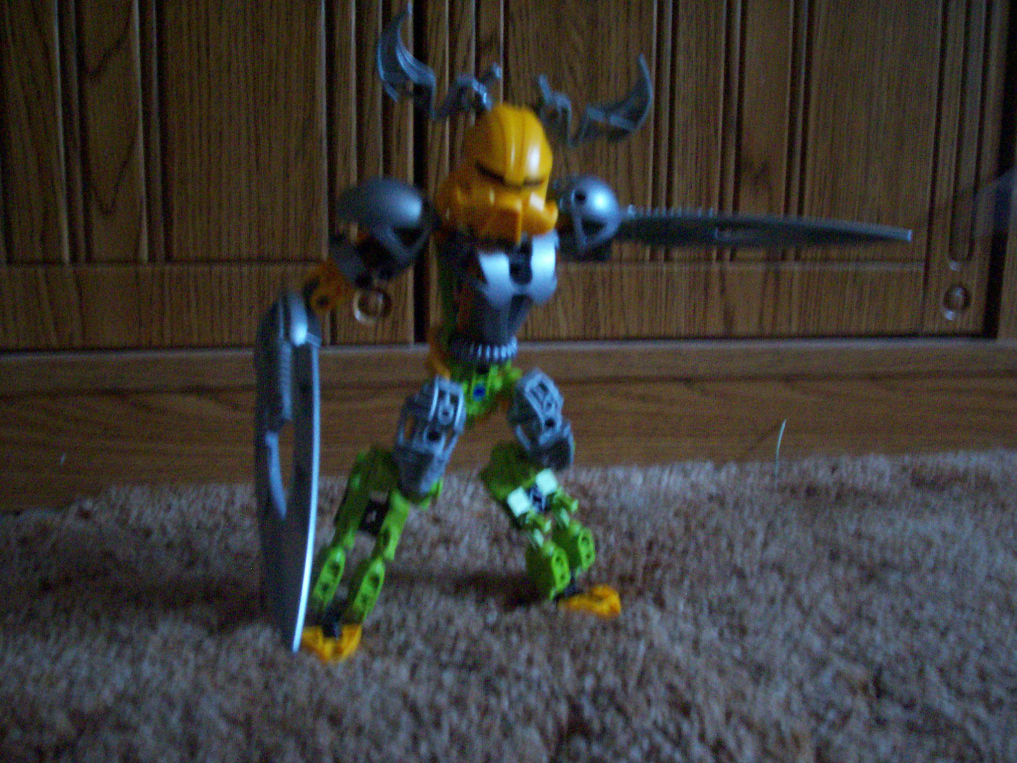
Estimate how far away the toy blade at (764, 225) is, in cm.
37.2
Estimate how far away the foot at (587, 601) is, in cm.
40.8
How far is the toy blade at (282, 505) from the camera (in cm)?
36.0
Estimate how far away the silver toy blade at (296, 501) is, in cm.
36.0
